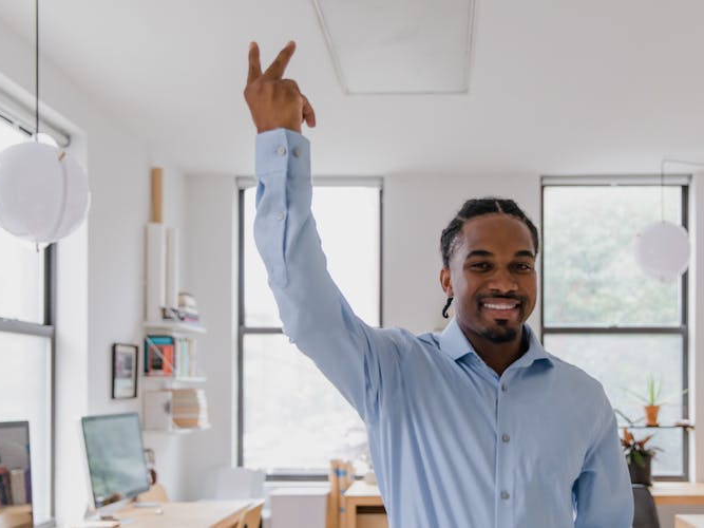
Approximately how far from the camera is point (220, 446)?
24.3 feet

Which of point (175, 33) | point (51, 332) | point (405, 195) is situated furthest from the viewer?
point (405, 195)

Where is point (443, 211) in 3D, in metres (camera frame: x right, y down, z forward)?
(0.64, -0.36, 7.44)

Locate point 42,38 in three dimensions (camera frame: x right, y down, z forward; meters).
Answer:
(-1.27, -0.92, 4.37)

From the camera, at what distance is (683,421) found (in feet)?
23.4

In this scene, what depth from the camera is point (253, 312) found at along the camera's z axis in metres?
7.66

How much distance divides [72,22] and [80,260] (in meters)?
1.41

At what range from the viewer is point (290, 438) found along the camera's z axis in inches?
298

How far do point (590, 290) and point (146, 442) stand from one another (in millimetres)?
3274

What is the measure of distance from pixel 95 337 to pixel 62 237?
201cm

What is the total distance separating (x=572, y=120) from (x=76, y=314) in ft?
9.23

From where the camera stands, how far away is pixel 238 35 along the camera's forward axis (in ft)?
14.3

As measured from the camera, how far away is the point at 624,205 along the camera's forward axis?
7624 millimetres

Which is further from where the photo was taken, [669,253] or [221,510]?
[669,253]

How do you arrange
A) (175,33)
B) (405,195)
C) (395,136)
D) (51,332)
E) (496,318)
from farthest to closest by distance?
(405,195) > (395,136) > (51,332) > (175,33) > (496,318)

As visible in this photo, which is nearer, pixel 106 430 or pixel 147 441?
pixel 106 430

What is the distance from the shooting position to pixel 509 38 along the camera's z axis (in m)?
4.36

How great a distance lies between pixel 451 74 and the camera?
489 centimetres

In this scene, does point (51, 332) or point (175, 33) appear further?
point (51, 332)

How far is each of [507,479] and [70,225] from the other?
7.66 feet

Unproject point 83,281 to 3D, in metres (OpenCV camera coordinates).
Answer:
(-1.31, 0.08, 5.21)

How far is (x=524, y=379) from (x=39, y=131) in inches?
150

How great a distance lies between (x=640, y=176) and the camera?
7472 millimetres
